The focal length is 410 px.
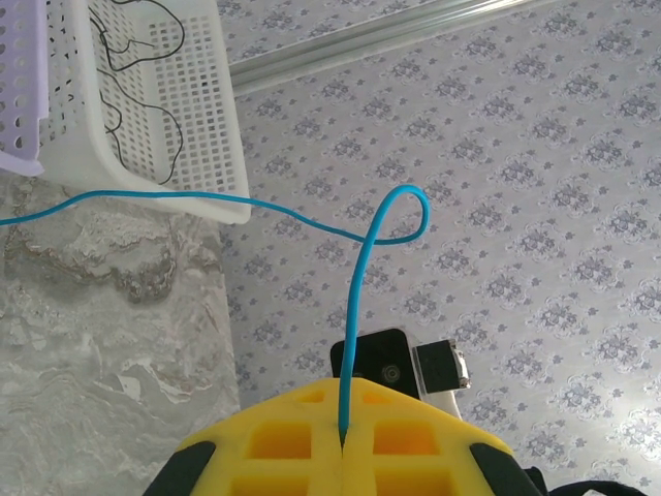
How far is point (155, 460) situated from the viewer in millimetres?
406

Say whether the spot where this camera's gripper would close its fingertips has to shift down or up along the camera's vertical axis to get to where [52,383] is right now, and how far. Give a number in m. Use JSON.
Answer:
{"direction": "down", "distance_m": 0.072}

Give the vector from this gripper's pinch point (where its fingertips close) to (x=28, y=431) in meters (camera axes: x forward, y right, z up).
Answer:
(0.197, -0.223, -0.097)

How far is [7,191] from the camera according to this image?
12.34 inches

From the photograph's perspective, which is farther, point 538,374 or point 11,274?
point 538,374

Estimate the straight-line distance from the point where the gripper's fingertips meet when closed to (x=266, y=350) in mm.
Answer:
617

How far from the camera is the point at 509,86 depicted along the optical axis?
67.0 centimetres

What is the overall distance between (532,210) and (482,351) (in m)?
0.233

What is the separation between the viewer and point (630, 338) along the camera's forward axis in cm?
57.5

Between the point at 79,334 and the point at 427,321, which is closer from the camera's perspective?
the point at 79,334

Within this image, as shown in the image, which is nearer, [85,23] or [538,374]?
[85,23]

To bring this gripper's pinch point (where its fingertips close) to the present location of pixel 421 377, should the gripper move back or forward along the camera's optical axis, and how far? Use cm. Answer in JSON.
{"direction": "forward", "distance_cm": 9.5}

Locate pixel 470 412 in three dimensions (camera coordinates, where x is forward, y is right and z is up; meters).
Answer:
(0.603, 0.202, -0.246)

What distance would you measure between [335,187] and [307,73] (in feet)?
0.751

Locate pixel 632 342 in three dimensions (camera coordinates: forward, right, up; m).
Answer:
(0.573, 0.425, -0.134)

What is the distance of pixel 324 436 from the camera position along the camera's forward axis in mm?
66

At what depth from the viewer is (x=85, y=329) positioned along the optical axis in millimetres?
358

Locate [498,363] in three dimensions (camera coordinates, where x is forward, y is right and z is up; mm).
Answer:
(606, 244, -172)

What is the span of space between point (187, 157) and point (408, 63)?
0.428 m

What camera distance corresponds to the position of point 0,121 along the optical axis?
261 mm

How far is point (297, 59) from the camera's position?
738 millimetres

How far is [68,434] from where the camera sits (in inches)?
12.61

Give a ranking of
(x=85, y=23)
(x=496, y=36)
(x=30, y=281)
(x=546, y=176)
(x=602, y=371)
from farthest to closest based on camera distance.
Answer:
(x=496, y=36) → (x=546, y=176) → (x=602, y=371) → (x=30, y=281) → (x=85, y=23)

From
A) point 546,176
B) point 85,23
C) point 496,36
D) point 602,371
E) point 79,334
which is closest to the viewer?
point 85,23

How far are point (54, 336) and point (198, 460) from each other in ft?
1.121

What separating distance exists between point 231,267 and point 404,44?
1.647ft

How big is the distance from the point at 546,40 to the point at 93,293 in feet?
2.480
